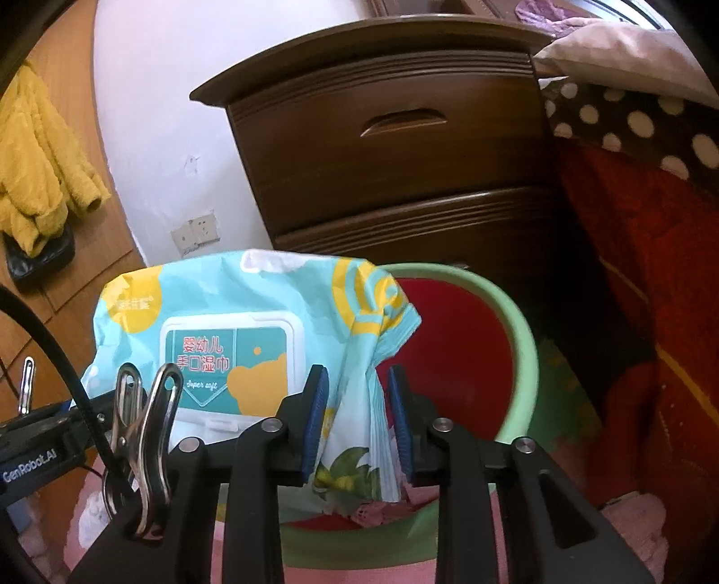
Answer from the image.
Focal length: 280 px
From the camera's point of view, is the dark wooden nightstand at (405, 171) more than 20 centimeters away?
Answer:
yes
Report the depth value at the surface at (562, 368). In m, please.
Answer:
0.376 meters
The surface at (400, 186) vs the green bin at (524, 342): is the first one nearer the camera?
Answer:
no
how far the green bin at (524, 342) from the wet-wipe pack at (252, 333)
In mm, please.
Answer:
144 millimeters
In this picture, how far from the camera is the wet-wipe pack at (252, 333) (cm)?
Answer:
12.4 centimeters
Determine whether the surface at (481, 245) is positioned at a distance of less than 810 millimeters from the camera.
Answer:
yes
